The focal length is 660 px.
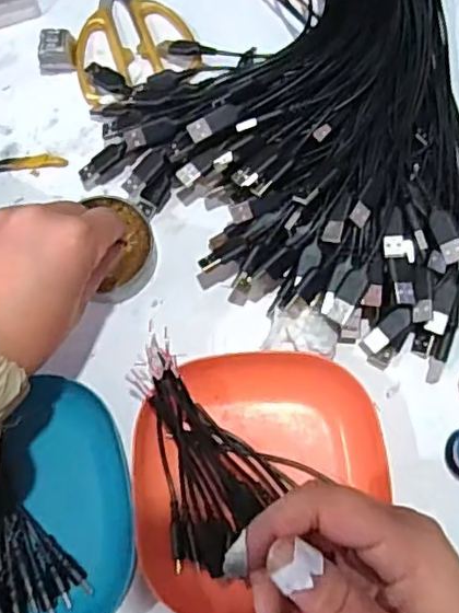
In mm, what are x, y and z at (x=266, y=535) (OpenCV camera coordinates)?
(14, 90, 275)

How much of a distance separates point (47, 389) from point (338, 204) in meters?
0.210

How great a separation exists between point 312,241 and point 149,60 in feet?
0.603

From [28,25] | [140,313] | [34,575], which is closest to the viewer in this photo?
[34,575]

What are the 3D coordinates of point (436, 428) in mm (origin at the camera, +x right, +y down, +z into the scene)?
(124, 72, 410)

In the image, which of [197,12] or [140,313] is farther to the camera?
[197,12]

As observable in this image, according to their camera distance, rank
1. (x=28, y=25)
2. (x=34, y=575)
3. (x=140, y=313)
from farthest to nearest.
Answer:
(x=28, y=25) → (x=140, y=313) → (x=34, y=575)

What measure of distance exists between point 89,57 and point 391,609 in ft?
1.289

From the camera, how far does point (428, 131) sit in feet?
1.419

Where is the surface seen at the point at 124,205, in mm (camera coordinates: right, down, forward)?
(-68, -66, 423)

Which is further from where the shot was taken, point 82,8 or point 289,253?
point 82,8

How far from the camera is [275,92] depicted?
0.405 meters

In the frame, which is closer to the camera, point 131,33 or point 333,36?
point 333,36

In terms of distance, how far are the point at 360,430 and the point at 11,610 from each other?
0.213 meters

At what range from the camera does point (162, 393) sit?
387 mm

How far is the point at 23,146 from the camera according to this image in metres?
0.455

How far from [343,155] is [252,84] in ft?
0.239

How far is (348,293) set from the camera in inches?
15.28

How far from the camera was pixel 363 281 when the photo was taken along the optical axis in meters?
0.387

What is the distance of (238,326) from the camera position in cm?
42.6

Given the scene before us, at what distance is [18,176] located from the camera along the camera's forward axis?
45.1cm

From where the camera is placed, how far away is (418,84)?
17.04 inches

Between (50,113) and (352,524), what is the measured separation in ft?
1.120
